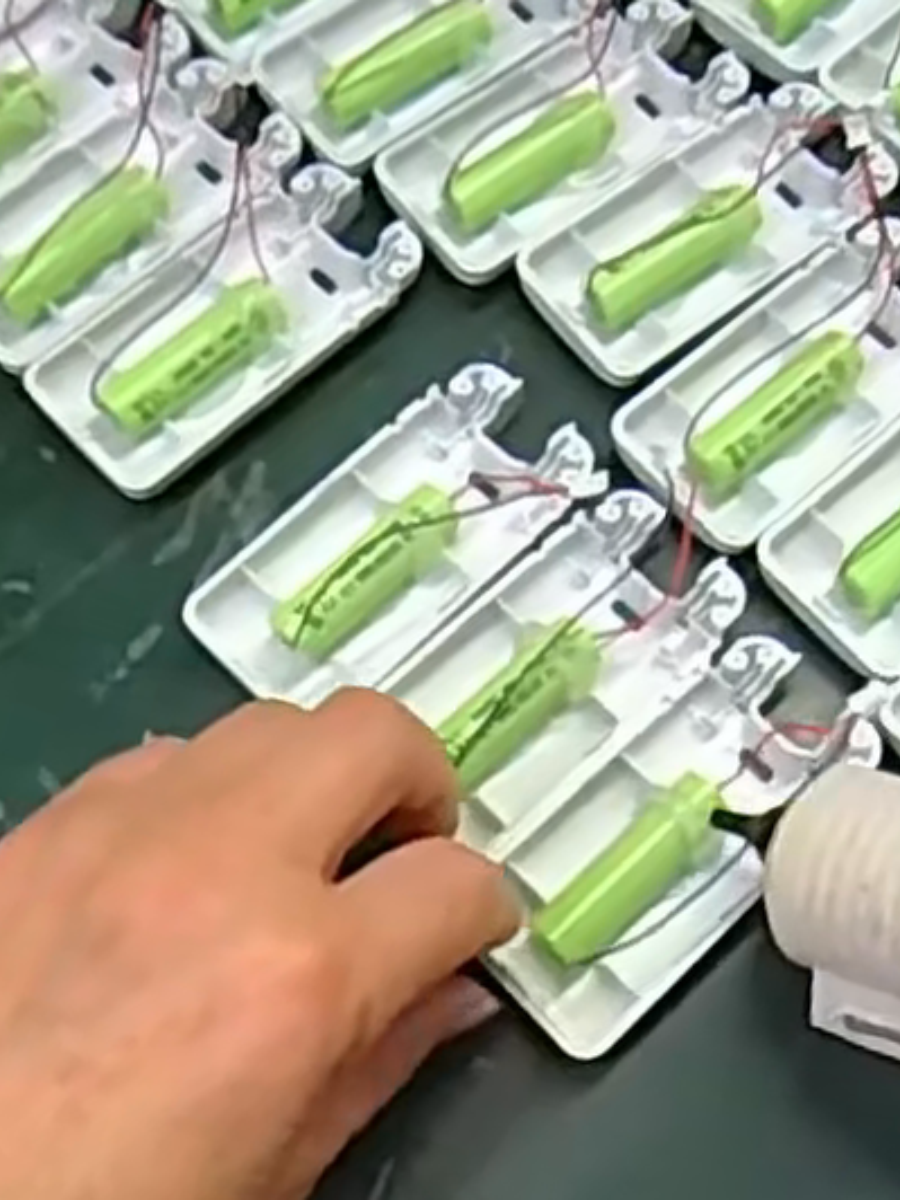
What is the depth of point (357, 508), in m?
0.368
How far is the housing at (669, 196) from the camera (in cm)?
41.2
